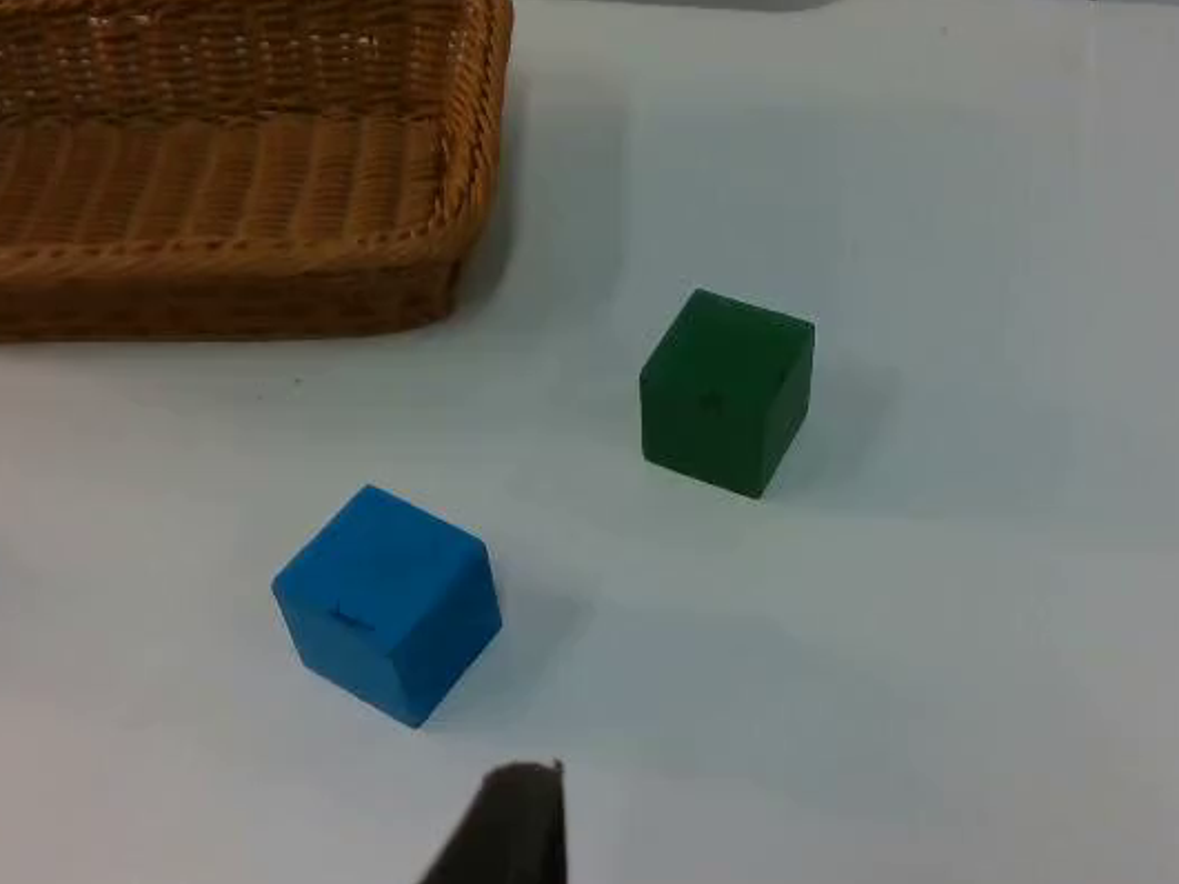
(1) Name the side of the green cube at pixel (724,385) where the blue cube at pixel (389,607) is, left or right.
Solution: left
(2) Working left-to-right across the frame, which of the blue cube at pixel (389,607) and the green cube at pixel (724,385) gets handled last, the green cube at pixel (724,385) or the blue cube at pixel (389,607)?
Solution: the green cube
